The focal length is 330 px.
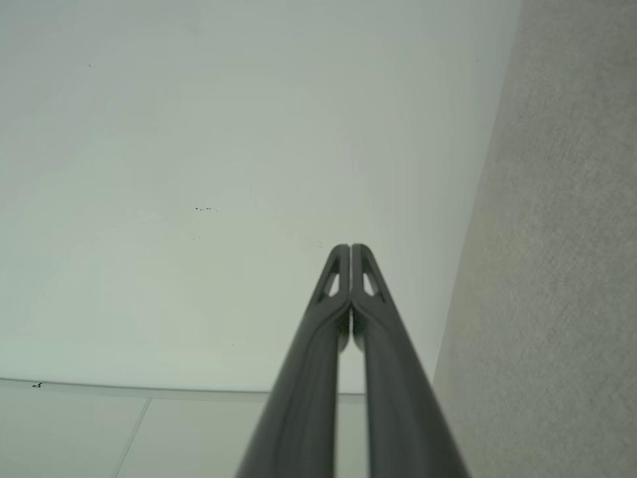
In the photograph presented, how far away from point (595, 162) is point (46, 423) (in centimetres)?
126.2

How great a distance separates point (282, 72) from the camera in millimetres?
536

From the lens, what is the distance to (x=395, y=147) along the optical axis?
1.930 ft

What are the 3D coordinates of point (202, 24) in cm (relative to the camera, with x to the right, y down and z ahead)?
(-18.2, -33.6, 50.7)

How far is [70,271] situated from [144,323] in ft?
0.751

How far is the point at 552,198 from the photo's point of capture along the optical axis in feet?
0.677

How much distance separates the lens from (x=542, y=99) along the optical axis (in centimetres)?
21.8

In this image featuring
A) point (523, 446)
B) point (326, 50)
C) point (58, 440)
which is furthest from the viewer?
point (58, 440)

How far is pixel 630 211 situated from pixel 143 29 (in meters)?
0.660

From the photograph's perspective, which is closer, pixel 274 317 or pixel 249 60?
pixel 249 60

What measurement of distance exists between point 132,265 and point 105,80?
1.387 feet

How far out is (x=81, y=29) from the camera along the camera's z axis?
52.6 cm

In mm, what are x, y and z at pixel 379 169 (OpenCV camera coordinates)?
(119, -135, 618)

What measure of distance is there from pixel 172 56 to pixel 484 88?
20.57 inches

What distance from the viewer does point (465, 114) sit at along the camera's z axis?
0.542m

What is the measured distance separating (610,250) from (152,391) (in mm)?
1207

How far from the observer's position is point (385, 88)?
20.97 inches

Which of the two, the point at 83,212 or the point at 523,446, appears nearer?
the point at 523,446

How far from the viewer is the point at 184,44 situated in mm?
527

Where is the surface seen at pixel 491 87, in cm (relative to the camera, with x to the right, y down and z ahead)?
(29.1, -25.5, 51.2)

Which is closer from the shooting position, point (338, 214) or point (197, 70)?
point (197, 70)

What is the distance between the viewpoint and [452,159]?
59.1 cm

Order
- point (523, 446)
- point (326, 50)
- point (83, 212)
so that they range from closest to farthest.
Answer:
point (523, 446), point (326, 50), point (83, 212)
